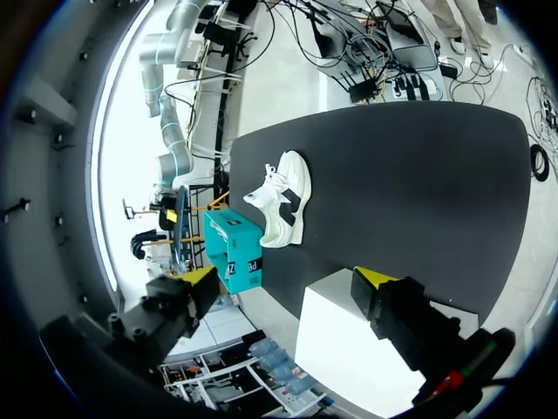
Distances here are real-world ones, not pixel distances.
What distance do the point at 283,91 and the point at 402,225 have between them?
78.50 inches

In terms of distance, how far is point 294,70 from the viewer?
1.630 metres

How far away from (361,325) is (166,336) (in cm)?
30.1

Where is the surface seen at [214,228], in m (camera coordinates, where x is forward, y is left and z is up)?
(1.015, 0.418, -0.146)

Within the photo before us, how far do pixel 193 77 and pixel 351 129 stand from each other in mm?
3745

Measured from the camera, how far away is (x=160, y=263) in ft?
9.491

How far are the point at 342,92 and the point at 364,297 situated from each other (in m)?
1.507

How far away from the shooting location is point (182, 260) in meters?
2.765

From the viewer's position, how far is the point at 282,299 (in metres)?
0.668

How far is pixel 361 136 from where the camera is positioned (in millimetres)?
377

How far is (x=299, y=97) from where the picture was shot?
161.5cm

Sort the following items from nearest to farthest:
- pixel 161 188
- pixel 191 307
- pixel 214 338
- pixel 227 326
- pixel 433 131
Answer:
pixel 191 307 → pixel 433 131 → pixel 161 188 → pixel 214 338 → pixel 227 326

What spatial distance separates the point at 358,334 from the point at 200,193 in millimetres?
3490

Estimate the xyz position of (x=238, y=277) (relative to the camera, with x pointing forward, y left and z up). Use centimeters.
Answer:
(70.6, 19.6, -30.8)

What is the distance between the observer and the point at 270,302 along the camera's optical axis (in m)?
2.244

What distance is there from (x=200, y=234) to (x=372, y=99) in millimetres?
3509

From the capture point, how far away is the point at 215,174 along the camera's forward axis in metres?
3.352

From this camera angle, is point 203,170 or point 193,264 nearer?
point 193,264

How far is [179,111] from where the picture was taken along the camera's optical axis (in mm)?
2663

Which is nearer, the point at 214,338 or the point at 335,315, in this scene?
the point at 335,315

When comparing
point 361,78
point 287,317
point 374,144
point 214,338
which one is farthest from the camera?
point 214,338

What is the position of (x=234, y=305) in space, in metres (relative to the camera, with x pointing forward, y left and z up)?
(3.232, 1.047, -2.100)

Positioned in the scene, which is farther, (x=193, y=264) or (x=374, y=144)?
(x=193, y=264)
